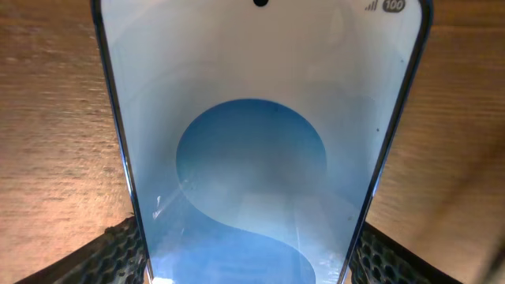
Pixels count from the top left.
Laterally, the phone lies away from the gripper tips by 0.2 cm to the right.
